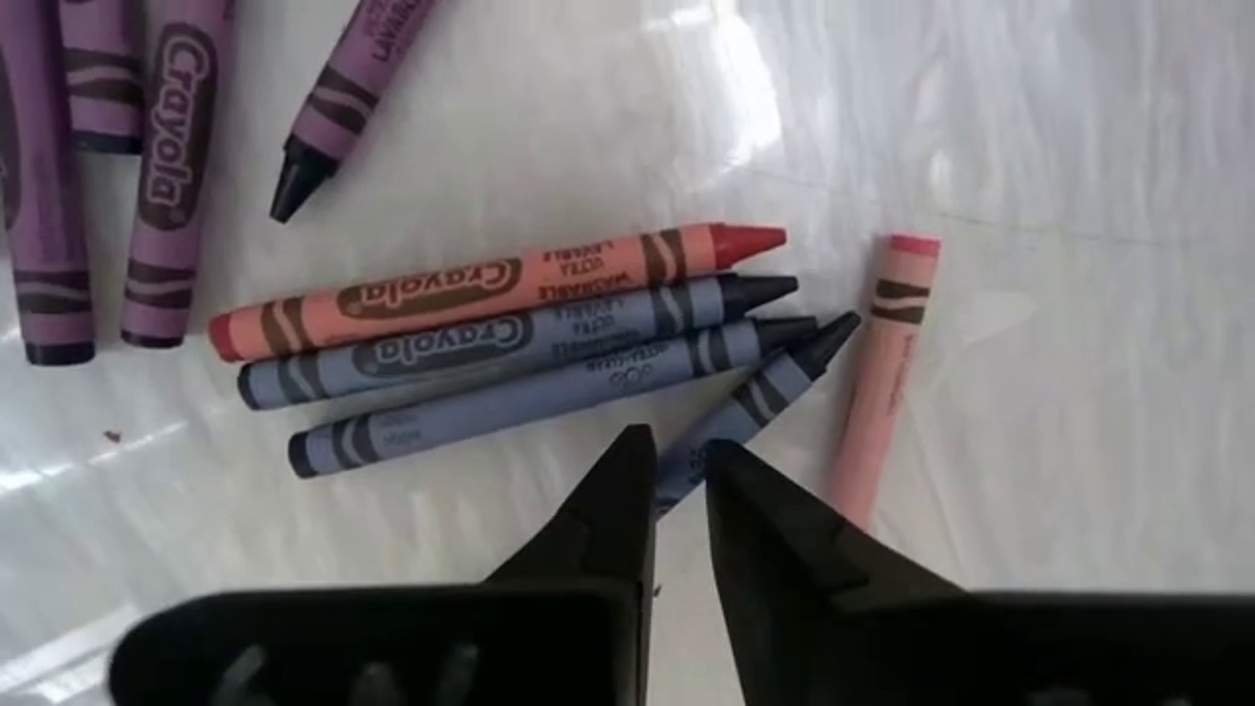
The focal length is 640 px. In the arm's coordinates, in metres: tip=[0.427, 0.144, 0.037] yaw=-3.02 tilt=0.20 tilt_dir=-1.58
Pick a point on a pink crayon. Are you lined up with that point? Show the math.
Pink crayon: pixel (908, 267)
Where the gripper would land: (678, 429)
Offset right in the image: about 0.042 m
Offset up in the image: about 0.033 m
Image right, in the arm's axes = (cos(yaw), sin(yaw)) = (cos(-3.02), sin(-3.02)) = (-0.993, -0.121)
Image up, in the arm's axes = (-sin(yaw), cos(yaw)) = (0.121, -0.993)
Move = offset right * image right + offset up * image up = 0.042 * (-0.993, -0.121) + 0.033 * (0.121, -0.993) = (-0.038, -0.038) m
Target = tip + move = (0.427, 0.144) + (-0.038, -0.038) = (0.389, 0.106) m
Distance to move = sqrt((-0.038)^2 + (-0.038)^2) = 0.054 m
Lined up (within 0.02 m)? 0.054 >= 0.02, so no
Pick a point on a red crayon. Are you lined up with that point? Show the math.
Red crayon: pixel (428, 301)
Where the gripper would land: (678, 429)
Offset right in the image: about -0.044 m
Offset up in the image: about 0.028 m
Image right, in the arm's axes = (cos(yaw), sin(yaw)) = (cos(-3.02), sin(-3.02)) = (-0.993, -0.121)
Image up, in the arm's axes = (-sin(yaw), cos(yaw)) = (0.121, -0.993)
Move = offset right * image right + offset up * image up = -0.044 * (-0.993, -0.121) + 0.028 * (0.121, -0.993) = (0.047, -0.022) m
Target = tip + move = (0.427, 0.144) + (0.047, -0.022) = (0.474, 0.122) m
Distance to move = sqrt(0.047^2 + (-0.022)^2) = 0.052 m
Lined up (within 0.02 m)? 0.052 >= 0.02, so no
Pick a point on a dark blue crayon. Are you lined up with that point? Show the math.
Dark blue crayon: pixel (385, 434)
Where the gripper would land: (678, 429)
Offset right in the image: about -0.053 m
Offset up in the image: about 0.004 m
Image right, in the arm's axes = (cos(yaw), sin(yaw)) = (cos(-3.02), sin(-3.02)) = (-0.993, -0.121)
Image up, in the arm's axes = (-sin(yaw), cos(yaw)) = (0.121, -0.993)
Move = offset right * image right + offset up * image up = -0.053 * (-0.993, -0.121) + 0.004 * (0.121, -0.993) = (0.053, 0.002) m
Target = tip + move = (0.427, 0.144) + (0.053, 0.002) = (0.480, 0.146) m
Distance to move = sqrt(0.053^2 + 0.002^2) = 0.053 m
Lined up (within 0.02 m)? 0.053 >= 0.02, so no
